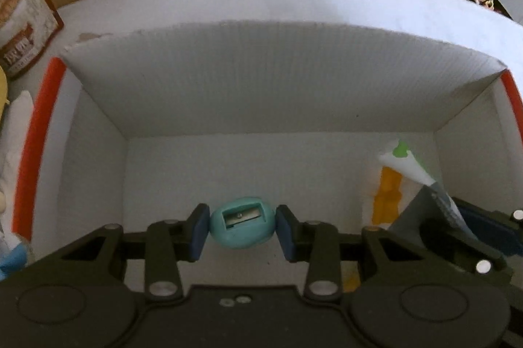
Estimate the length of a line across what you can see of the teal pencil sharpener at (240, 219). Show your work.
Actual size ≈ 2.4 cm
Endpoints: (234, 200), (250, 246)
Size in the image = sqrt((250 - 234)^2 + (246 - 200)^2) = 49 px
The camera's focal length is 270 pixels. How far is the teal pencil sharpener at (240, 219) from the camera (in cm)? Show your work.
Distance from the camera = focal length * actual size / size in the image = 270 * 2.4 / 49 = 13.2 cm
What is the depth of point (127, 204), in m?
0.180
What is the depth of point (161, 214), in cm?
17.9
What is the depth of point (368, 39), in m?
0.112
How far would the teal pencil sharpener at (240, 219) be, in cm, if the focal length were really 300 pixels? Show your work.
Distance from the camera = focal length * actual size / size in the image = 300 * 2.4 / 49 = 14.7 cm
